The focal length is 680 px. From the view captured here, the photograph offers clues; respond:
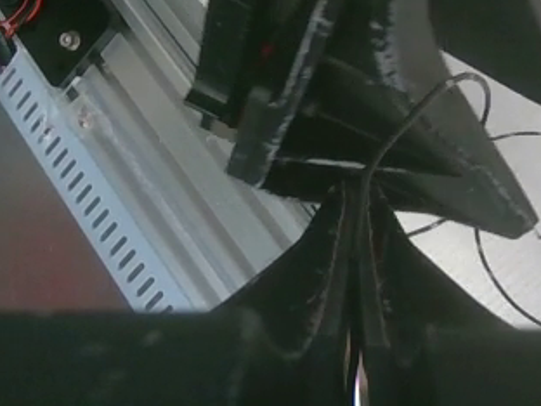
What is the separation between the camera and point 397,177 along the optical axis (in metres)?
0.18

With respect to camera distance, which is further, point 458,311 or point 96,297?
point 96,297

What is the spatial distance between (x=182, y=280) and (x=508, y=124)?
0.22 metres

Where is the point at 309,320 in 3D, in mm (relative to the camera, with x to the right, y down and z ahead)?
(5, 14, 81)

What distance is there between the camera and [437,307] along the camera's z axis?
0.273 feet

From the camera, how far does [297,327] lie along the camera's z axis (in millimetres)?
79

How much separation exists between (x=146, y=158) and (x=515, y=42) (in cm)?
29.3

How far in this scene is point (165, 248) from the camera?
444 millimetres

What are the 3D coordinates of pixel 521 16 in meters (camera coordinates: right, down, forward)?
(0.076, -0.057, 0.195)

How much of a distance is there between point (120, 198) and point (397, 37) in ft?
1.15

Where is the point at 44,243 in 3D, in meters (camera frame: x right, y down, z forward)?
(-0.155, 0.027, 0.498)

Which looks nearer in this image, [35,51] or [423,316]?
[423,316]

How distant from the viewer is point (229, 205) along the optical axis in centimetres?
42.1

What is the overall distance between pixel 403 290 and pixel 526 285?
27.3 cm

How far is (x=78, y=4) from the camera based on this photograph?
46.2cm

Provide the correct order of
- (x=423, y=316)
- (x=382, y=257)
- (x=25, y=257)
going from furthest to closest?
(x=25, y=257), (x=382, y=257), (x=423, y=316)

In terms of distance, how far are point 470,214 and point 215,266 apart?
0.851 feet

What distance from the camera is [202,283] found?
0.43 m

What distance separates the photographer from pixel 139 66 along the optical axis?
0.45 metres

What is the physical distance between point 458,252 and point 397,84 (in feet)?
0.74

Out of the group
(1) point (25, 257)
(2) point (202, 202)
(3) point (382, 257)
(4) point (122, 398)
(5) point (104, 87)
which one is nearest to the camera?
(4) point (122, 398)

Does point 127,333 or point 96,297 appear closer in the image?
point 127,333

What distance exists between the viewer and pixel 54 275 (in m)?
0.49
